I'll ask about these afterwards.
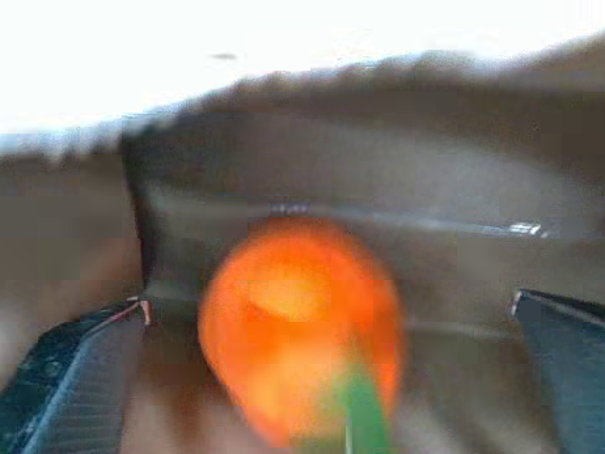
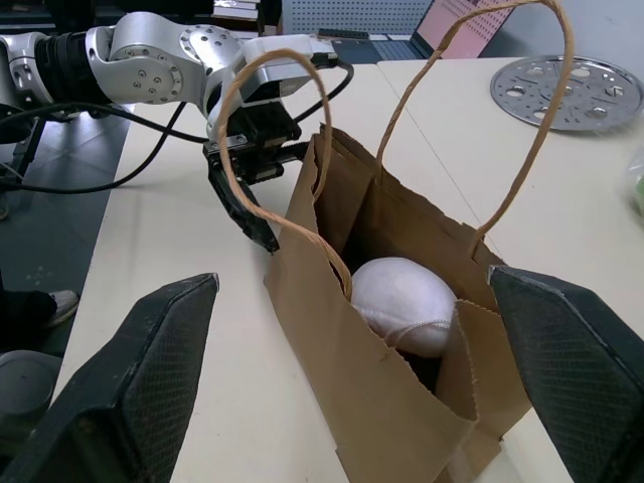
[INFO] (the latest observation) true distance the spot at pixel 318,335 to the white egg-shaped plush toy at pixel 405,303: 0.055 meters
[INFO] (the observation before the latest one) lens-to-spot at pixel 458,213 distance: 0.158 meters
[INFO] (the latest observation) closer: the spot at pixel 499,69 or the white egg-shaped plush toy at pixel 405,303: The white egg-shaped plush toy at pixel 405,303
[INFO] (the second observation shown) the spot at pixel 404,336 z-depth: 0.219 meters
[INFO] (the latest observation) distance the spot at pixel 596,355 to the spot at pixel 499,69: 0.683 meters
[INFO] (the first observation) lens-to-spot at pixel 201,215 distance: 0.167 meters
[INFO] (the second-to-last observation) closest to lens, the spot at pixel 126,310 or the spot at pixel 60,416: The spot at pixel 60,416
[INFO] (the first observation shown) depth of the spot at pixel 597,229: 0.152 meters
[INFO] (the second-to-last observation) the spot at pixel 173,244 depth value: 0.170 meters
